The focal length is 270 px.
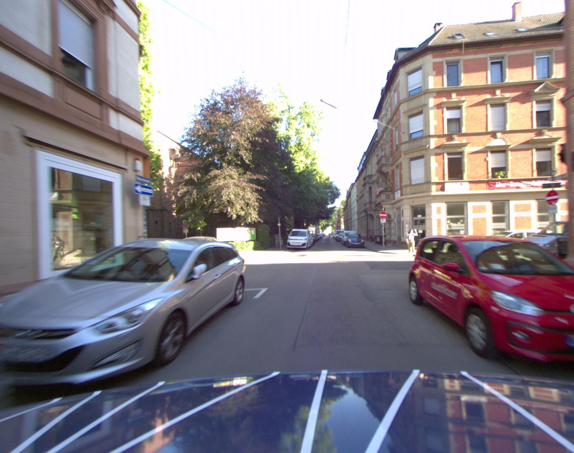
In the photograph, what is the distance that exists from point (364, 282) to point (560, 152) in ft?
21.1

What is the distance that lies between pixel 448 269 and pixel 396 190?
67.8ft

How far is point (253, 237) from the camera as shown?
978 inches

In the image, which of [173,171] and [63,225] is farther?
[173,171]

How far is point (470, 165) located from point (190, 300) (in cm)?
2128

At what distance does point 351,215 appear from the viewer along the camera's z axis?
7157 centimetres

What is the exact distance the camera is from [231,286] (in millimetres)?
5780

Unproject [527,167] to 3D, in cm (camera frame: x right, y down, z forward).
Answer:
(1728, -427, 1736)

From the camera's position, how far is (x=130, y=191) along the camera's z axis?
8.55 metres

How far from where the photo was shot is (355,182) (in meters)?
55.1

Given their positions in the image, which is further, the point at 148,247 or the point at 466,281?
the point at 148,247

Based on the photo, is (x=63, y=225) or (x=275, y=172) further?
(x=275, y=172)

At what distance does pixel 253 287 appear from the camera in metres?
8.95

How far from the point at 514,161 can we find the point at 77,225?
24.3 meters

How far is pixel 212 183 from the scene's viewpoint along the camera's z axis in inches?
943

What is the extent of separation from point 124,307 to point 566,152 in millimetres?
9751

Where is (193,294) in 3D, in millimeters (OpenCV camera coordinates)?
(-1367, 1020, 4284)

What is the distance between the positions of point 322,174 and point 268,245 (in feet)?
110

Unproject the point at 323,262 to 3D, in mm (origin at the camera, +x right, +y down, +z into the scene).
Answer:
(1996, 1948, 14256)

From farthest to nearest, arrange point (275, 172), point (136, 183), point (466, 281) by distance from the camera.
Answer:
point (275, 172) > point (136, 183) > point (466, 281)

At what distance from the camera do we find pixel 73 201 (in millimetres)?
8014

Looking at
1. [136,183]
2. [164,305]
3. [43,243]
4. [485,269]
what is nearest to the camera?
[164,305]

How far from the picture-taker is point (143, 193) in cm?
877
